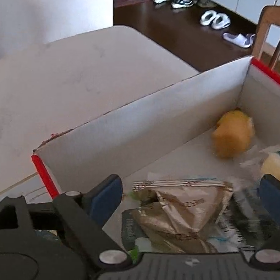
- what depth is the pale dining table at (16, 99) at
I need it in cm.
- 40.7 cm
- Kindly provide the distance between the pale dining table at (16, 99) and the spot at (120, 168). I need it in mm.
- 235 mm
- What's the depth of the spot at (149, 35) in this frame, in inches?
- 78.7 in
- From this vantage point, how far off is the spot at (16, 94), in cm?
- 41.5 cm
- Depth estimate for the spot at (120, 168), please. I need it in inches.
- 11.7 in
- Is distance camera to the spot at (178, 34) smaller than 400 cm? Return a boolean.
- true
